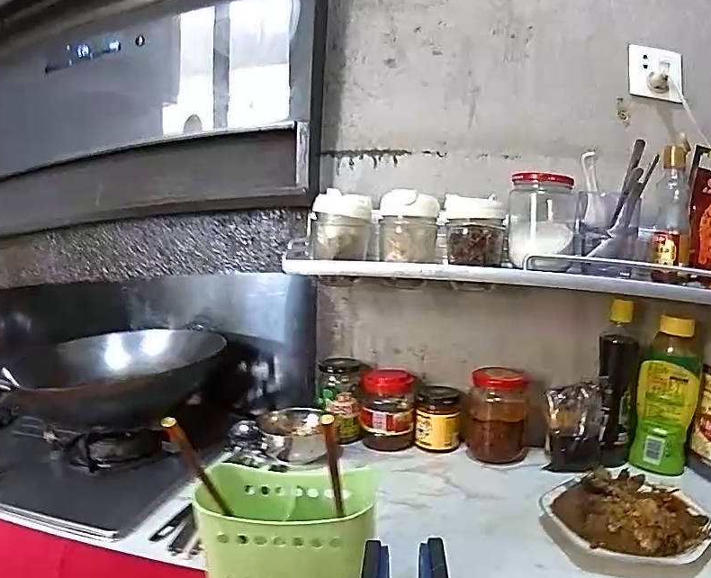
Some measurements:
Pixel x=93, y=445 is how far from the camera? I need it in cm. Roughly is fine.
roughly 74cm
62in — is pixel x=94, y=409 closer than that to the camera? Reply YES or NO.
YES
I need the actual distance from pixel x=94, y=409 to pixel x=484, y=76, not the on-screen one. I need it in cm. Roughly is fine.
roughly 74cm
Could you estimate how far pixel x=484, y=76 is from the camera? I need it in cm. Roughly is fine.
roughly 82cm
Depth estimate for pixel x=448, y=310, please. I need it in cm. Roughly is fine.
roughly 87cm
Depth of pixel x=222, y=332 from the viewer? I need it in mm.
roughly 961mm
